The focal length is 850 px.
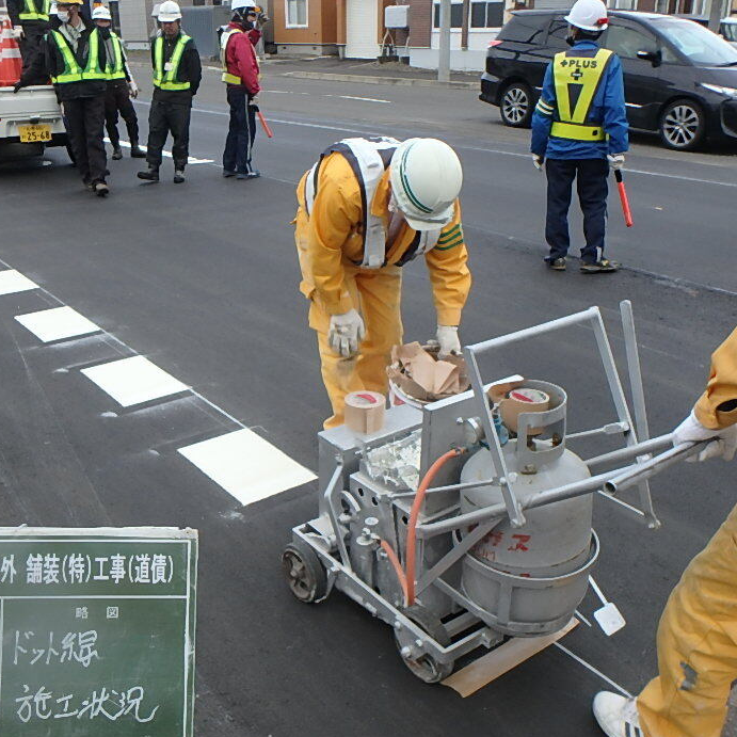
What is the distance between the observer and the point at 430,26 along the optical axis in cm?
3359

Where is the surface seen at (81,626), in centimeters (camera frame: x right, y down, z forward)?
(-58, 52, 168)

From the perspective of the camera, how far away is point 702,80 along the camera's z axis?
42.6 feet

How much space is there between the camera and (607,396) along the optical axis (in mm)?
5075

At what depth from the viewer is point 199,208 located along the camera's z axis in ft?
31.3

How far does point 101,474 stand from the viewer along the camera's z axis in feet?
13.7

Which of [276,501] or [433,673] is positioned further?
[276,501]

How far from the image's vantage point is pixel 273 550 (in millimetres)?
3610

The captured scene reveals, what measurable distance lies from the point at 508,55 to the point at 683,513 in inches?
514

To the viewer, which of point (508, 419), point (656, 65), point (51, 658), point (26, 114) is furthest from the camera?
point (656, 65)

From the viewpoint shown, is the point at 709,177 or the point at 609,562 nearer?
the point at 609,562

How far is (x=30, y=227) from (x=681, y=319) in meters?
6.38

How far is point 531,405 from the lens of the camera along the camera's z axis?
243cm

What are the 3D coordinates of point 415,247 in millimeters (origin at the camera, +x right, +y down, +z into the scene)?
(189, -488, 3505)

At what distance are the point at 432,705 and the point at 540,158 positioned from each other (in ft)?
18.2

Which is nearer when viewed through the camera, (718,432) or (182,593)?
(182,593)

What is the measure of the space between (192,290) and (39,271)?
151 cm

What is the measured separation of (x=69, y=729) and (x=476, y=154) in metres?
11.9

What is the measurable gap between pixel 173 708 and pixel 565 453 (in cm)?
136

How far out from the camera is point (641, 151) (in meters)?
13.3

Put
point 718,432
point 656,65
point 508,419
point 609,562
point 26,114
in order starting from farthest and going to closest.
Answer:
point 656,65 > point 26,114 > point 609,562 > point 508,419 > point 718,432

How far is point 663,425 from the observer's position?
479 cm

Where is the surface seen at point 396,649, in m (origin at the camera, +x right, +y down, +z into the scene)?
(0.10, 1.01, 3.03)
